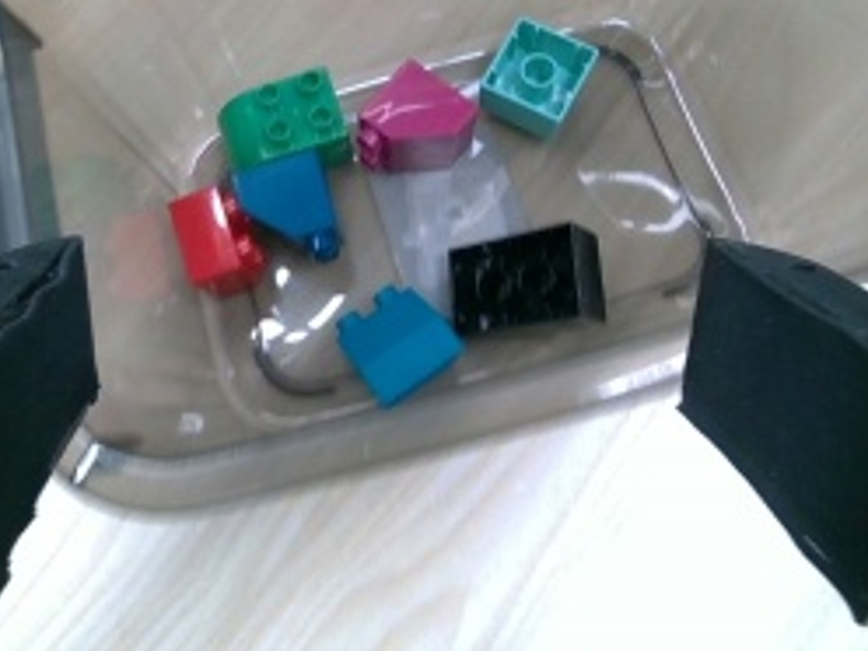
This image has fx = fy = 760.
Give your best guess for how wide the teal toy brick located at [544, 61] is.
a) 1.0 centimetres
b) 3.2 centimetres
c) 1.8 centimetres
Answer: b) 3.2 centimetres
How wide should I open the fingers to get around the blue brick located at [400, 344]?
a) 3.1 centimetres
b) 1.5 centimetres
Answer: a) 3.1 centimetres
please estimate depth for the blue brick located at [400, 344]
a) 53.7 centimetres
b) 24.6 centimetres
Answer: b) 24.6 centimetres
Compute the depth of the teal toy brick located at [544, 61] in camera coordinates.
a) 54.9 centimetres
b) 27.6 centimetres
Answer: b) 27.6 centimetres
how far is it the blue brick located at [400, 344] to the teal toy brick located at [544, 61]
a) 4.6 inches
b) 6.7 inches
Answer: a) 4.6 inches
